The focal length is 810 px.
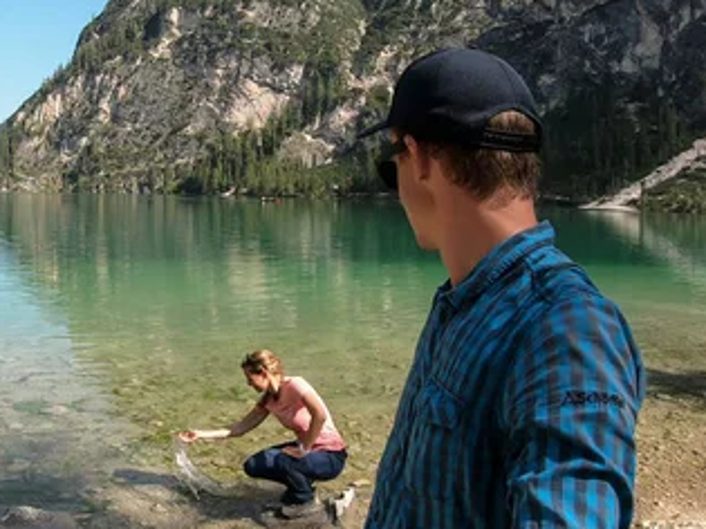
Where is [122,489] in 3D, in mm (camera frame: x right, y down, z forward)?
(-3194, 3120, 11036)

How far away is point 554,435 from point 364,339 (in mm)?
22108

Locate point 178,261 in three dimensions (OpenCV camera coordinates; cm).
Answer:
(-1059, -19, 4824)

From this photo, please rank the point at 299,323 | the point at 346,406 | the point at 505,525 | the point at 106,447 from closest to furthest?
the point at 505,525 → the point at 106,447 → the point at 346,406 → the point at 299,323

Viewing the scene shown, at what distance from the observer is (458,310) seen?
2.25 metres

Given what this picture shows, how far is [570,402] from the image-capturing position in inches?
70.9

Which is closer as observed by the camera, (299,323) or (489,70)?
(489,70)

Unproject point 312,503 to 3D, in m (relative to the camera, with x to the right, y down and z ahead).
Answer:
(-0.53, 3.02, 10.43)

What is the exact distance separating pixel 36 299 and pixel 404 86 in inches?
1212

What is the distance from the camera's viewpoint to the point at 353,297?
3336 cm

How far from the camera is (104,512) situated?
10.2 meters

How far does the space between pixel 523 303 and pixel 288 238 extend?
2713 inches

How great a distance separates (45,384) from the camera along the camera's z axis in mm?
17001

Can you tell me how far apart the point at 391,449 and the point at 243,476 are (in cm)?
973

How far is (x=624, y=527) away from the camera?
6.29 ft

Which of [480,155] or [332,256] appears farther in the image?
[332,256]

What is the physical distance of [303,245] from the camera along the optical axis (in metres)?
63.2

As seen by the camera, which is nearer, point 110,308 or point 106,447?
point 106,447

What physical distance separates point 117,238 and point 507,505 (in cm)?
6922

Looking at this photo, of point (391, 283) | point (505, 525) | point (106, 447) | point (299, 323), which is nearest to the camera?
point (505, 525)

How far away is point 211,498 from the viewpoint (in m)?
10.8

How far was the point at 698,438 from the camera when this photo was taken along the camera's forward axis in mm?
14767

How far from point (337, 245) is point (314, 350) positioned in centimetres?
4204
